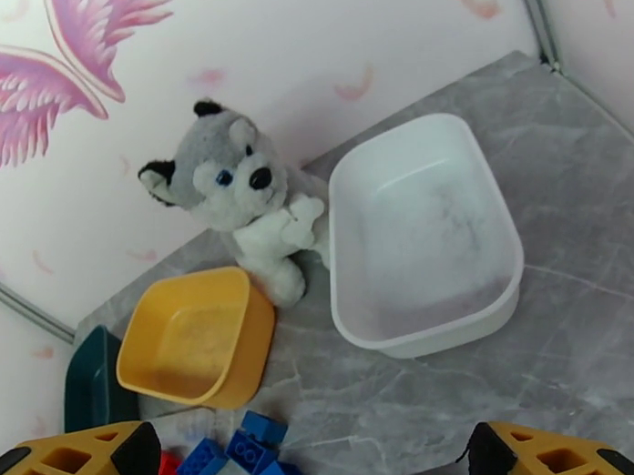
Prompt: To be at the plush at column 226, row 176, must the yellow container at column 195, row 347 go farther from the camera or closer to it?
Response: closer

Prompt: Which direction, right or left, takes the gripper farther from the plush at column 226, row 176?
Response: right

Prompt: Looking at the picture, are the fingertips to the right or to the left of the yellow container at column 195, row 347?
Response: right

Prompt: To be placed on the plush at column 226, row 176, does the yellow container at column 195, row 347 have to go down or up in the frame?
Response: up

